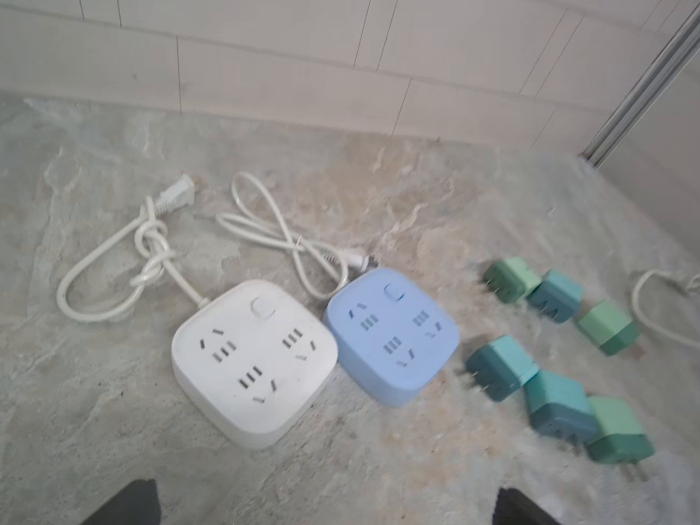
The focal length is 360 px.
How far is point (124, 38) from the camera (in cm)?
43.3
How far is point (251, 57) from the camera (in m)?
0.48
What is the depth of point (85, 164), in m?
0.37
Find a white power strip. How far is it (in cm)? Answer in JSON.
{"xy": [252, 351], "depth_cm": 25.2}
